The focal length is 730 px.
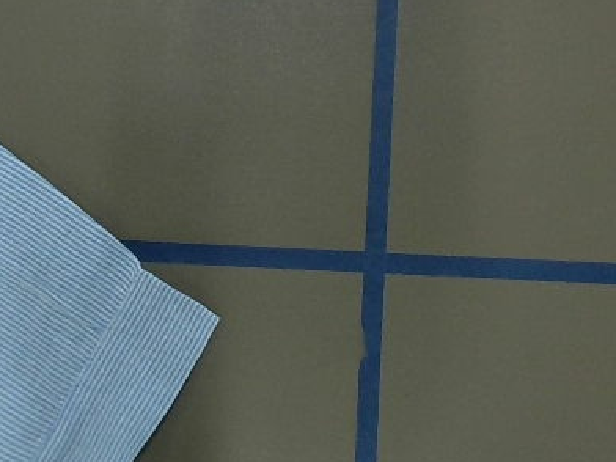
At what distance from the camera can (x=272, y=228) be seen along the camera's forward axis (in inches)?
13.61

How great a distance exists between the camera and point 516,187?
353 mm

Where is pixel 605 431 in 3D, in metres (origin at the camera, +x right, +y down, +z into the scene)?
(0.137, 0.093, 0.349)

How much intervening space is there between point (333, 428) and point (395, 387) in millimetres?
34

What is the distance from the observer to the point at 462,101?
0.354m

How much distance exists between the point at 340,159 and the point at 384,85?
0.041 metres

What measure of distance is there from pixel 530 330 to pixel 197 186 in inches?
6.72

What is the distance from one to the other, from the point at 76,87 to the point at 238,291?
0.126 m

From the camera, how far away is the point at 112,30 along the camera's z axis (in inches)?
13.66

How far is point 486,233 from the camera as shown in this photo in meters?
0.351

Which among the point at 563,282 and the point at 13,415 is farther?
the point at 563,282

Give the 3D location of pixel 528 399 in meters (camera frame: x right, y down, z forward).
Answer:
(0.102, 0.079, 0.347)

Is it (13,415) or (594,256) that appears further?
(594,256)

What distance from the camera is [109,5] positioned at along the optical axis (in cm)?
34.7

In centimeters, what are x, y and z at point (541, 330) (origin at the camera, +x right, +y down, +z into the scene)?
(10.8, 4.7, 35.0)

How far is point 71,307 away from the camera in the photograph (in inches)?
13.17

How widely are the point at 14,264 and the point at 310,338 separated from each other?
14.4 centimetres

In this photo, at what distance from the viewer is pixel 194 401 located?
34.0cm

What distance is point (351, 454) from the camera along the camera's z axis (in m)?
0.341

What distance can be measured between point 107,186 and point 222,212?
0.057m
